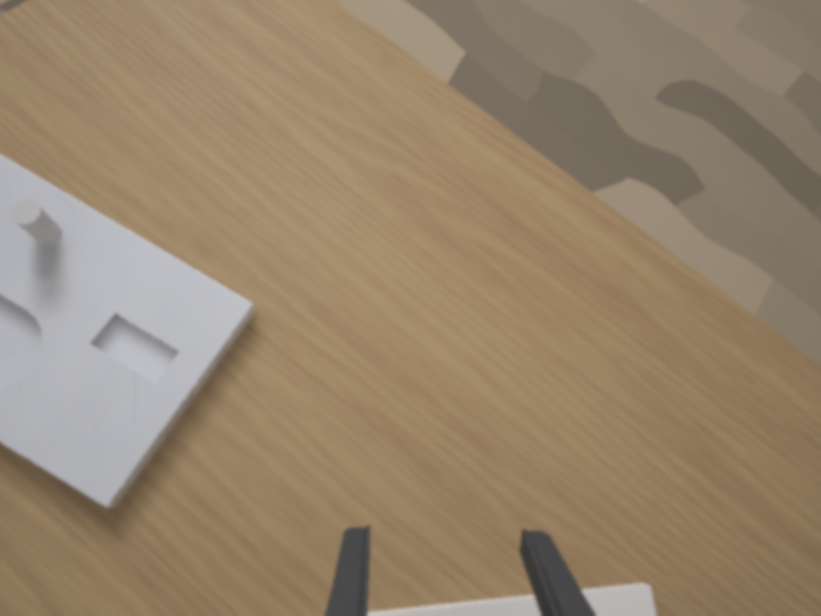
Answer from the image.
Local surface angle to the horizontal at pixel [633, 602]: 0 deg
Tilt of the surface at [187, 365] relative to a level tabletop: 0 deg
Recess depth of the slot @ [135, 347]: 0.004 m
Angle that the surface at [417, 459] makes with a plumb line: 90 deg
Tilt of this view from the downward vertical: 22 deg
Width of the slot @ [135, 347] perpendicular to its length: 0.013 m
